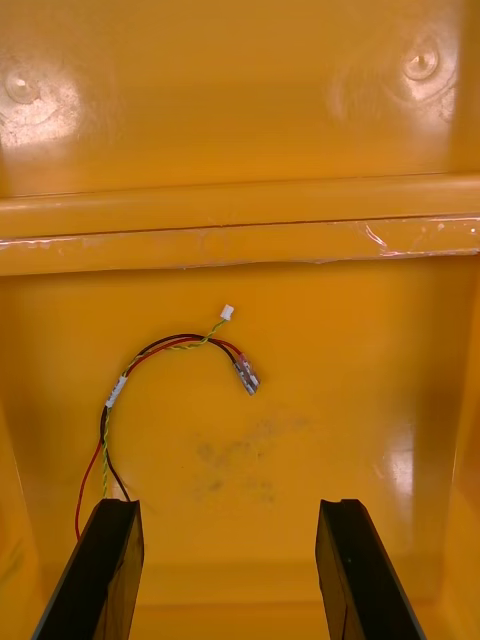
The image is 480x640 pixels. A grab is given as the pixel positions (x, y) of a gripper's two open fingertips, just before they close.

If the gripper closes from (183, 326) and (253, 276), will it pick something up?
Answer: No

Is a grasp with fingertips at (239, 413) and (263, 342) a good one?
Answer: No

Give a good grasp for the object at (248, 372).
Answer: [[222, 390], [273, 358]]

